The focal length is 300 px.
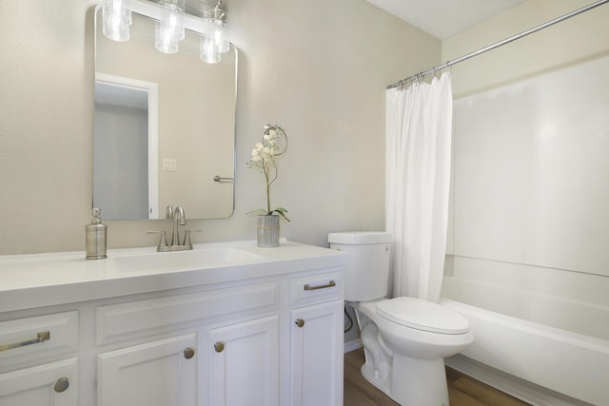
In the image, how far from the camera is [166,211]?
55.8 inches

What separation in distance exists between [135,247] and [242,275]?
0.63m

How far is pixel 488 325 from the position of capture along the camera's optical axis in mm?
1672

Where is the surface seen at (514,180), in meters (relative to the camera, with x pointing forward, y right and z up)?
(2.19, 1.53, 0.17)

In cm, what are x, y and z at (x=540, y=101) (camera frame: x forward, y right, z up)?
(206, 162, 70)

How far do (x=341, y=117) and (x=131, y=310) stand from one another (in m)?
1.67

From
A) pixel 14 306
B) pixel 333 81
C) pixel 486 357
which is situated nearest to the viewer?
pixel 14 306

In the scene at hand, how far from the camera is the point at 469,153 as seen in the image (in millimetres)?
2449

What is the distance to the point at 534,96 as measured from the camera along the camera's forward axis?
2.09 meters

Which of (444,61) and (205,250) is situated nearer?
(205,250)

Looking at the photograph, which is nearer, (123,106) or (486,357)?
(123,106)

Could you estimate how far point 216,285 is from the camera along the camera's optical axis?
102cm

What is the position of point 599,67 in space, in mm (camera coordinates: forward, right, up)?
(1817, 1784, 824)

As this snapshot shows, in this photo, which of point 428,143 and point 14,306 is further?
point 428,143

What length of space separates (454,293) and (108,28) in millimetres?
2823

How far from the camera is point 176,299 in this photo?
941mm

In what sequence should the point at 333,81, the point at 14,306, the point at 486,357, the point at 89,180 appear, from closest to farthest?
the point at 14,306 < the point at 89,180 < the point at 486,357 < the point at 333,81

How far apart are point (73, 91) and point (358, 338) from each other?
7.21 feet

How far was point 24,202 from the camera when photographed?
1140 mm

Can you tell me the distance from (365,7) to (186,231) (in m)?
1.98

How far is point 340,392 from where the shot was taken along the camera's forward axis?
134cm

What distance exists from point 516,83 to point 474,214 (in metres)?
1.01

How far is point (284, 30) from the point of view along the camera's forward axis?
1788mm
